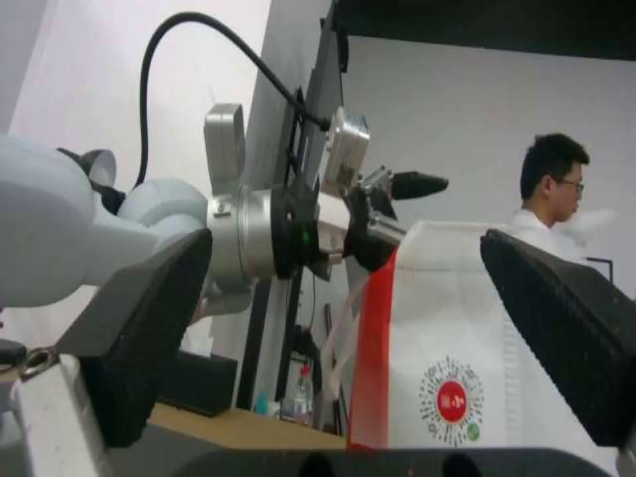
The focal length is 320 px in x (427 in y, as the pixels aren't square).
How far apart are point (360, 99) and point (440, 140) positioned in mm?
794

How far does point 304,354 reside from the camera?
1.848 m

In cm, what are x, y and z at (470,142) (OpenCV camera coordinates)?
(134.5, -67.4, 286.4)

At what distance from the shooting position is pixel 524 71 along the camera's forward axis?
2.936 meters

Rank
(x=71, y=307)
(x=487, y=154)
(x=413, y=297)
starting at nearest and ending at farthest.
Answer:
1. (x=413, y=297)
2. (x=71, y=307)
3. (x=487, y=154)

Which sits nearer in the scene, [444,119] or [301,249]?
[301,249]

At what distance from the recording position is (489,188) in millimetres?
2785

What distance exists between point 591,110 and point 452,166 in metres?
1.295

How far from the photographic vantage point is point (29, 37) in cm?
103.1

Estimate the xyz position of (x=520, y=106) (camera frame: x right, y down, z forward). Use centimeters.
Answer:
(181.9, -92.3, 288.0)

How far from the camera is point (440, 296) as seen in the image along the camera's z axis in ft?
0.998

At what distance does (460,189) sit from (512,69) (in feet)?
3.441

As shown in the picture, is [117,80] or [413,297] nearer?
[413,297]

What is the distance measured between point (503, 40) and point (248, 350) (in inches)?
126.21

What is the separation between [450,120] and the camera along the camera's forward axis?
2912mm

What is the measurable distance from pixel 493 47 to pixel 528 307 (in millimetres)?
3552

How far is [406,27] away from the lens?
3055 millimetres

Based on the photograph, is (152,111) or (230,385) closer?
(230,385)

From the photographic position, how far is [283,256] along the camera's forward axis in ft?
1.120

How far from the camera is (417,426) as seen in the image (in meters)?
0.279

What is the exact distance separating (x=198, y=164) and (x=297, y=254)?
753mm

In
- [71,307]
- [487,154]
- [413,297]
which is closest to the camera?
[413,297]

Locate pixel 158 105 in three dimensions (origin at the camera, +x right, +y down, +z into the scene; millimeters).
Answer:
(-529, -332, 1018)
